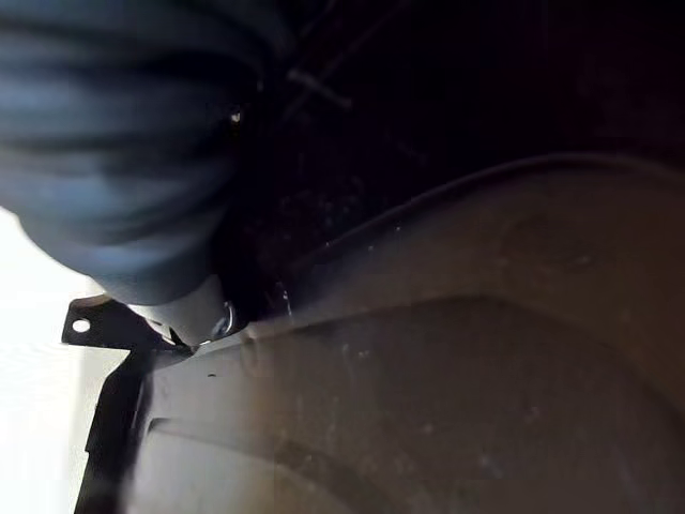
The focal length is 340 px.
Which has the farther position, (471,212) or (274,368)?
(274,368)

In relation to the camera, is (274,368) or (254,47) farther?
(274,368)

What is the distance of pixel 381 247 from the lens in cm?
10.7

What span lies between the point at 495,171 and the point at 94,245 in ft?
0.331

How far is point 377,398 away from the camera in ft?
0.339

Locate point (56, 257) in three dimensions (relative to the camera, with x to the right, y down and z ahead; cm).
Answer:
(-6.9, -0.4, 8.6)

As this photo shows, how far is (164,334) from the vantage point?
0.123 metres

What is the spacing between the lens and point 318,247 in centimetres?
11.7

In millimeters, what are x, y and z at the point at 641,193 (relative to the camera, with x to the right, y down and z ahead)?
(67, -17, 72)

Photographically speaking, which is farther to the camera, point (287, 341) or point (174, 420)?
point (174, 420)

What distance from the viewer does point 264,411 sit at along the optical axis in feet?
0.438

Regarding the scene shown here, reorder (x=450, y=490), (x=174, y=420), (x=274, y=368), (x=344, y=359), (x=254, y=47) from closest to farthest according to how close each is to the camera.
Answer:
(x=254, y=47)
(x=450, y=490)
(x=344, y=359)
(x=274, y=368)
(x=174, y=420)

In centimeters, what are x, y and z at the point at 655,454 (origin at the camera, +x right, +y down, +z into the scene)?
(6.2, 3.4, 6.3)

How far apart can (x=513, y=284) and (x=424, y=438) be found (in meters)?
0.047

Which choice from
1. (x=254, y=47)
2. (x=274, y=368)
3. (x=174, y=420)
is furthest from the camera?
(x=174, y=420)

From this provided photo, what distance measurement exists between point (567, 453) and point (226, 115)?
10.0 cm

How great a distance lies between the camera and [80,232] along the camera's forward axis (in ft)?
0.251

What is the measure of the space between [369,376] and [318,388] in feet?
0.073

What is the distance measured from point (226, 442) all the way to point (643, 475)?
0.133 m

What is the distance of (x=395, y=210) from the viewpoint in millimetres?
101

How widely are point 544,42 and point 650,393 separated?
0.245 ft

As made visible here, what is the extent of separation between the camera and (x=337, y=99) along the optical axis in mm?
86

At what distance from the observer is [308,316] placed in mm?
124
